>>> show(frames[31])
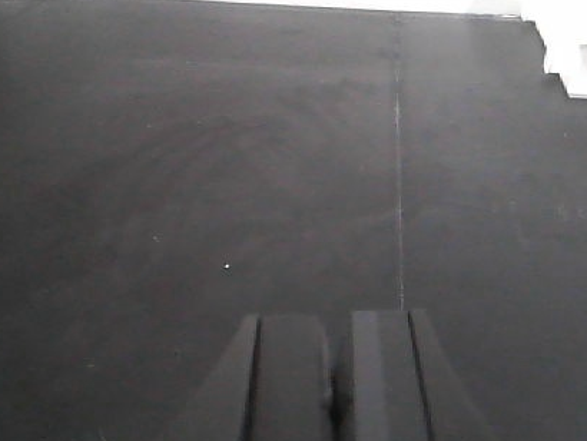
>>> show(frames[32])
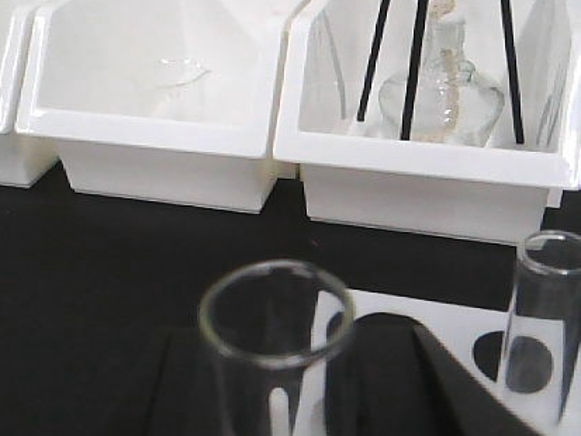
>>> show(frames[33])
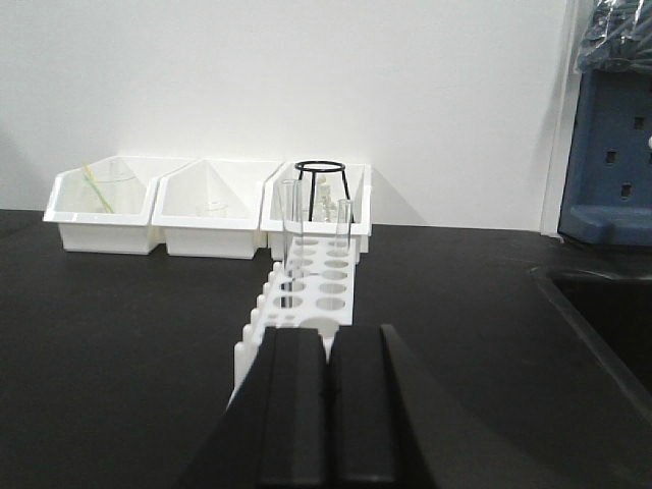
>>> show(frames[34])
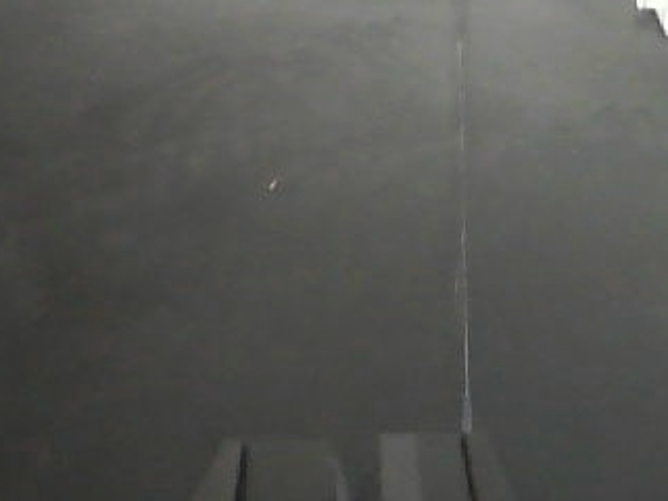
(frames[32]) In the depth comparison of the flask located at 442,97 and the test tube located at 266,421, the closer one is the test tube.
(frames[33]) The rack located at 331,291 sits 41.8 cm from the camera.
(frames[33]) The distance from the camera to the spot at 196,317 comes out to 56.6 cm.
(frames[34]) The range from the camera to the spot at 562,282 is 42.9 cm.
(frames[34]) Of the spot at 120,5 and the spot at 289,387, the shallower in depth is the spot at 289,387.
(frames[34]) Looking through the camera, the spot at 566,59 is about 64.5 cm away.
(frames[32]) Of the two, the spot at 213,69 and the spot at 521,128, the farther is the spot at 213,69.
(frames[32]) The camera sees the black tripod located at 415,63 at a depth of 39.0 cm.
